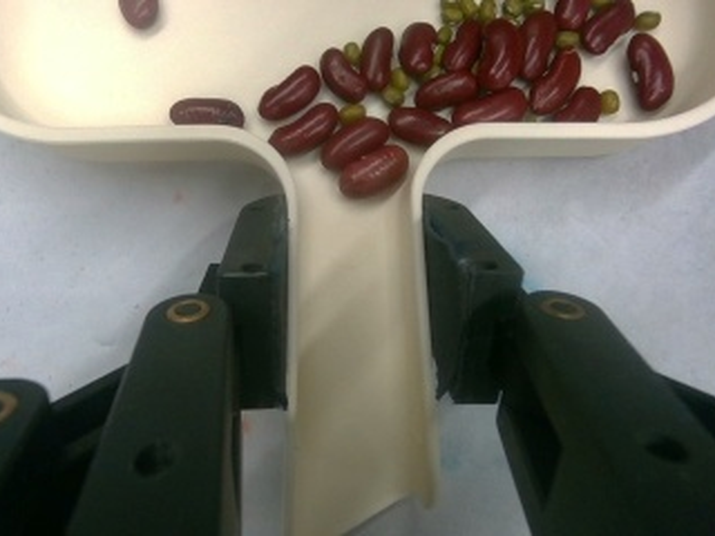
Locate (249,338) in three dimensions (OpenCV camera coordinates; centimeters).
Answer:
(-1.7, 1.1, 7.3)

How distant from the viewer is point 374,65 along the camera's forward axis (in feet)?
0.350

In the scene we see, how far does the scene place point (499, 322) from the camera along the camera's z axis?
0.247ft

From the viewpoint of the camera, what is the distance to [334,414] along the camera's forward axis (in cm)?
9.7

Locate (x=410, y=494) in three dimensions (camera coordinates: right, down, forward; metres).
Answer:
(0.010, 0.045, 0.096)

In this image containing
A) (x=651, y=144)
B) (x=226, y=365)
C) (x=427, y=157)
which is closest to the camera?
(x=226, y=365)

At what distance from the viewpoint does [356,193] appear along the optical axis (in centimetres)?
10.4

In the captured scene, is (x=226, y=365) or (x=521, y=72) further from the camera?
(x=521, y=72)

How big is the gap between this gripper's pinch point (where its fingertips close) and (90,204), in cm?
6.1

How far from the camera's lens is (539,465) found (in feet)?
0.215

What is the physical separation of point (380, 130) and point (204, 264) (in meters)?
0.050

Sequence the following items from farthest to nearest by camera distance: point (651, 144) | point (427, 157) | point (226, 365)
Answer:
point (651, 144) > point (427, 157) > point (226, 365)

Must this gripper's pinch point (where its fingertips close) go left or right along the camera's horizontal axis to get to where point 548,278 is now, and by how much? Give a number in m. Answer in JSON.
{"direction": "right", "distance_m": 0.046}

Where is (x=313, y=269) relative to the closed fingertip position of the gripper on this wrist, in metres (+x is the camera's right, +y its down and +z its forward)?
(-0.007, 0.005, -0.005)

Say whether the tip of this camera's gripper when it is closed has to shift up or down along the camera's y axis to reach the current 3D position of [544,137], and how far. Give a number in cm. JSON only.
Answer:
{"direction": "up", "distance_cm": 2.1}

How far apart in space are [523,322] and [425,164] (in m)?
0.040

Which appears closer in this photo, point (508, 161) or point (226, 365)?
point (226, 365)

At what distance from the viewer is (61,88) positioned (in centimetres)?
10.6

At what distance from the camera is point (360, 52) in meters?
0.110

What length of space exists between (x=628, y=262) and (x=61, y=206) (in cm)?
13.3

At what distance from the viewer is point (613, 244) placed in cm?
11.6

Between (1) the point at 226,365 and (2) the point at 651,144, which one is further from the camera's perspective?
(2) the point at 651,144

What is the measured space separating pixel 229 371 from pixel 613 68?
110 mm

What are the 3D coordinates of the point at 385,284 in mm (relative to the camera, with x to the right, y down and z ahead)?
(6, 4, 103)

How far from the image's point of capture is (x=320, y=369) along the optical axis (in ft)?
0.323

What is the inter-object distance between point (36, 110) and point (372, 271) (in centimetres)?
8.3
